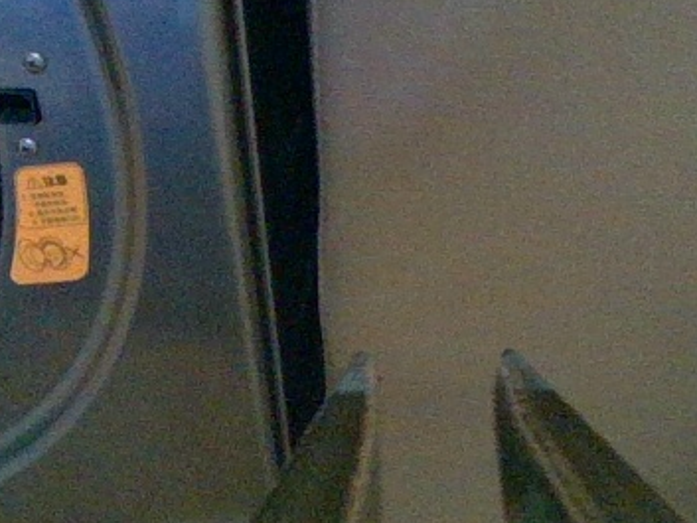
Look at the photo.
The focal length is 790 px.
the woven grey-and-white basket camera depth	Not in frame.
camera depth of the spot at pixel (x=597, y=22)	0.290 m.
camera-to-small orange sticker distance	0.347 m.
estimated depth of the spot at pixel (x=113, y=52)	0.297 m.
